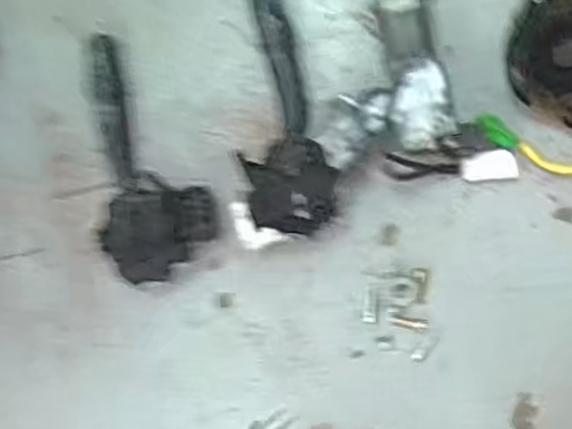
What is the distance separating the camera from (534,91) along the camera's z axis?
1.904 feet

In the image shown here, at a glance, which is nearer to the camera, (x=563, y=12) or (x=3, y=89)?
(x=563, y=12)

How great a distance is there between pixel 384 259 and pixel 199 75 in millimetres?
204

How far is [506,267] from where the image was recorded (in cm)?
60.8

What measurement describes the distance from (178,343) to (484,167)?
0.906ft

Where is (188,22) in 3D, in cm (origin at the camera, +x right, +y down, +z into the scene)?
(-7.6, -15.0, 63.7)

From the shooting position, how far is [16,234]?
26.05 inches

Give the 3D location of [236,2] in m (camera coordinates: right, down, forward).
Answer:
(-0.038, -0.164, 0.626)

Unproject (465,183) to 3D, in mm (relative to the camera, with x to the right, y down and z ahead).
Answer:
(137, -24, 606)

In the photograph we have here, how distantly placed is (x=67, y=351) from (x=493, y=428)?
1.134ft

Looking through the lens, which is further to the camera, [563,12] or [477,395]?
[477,395]

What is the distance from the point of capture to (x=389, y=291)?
619 mm

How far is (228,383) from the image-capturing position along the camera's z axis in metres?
0.647

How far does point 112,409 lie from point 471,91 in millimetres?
382

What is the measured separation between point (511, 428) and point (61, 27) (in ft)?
1.542

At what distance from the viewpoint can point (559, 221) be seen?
60.2 cm

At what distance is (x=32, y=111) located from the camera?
65.1 cm

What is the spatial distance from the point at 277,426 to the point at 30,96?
32.7 centimetres

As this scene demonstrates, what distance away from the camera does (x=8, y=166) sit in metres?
0.655

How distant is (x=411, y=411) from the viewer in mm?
620
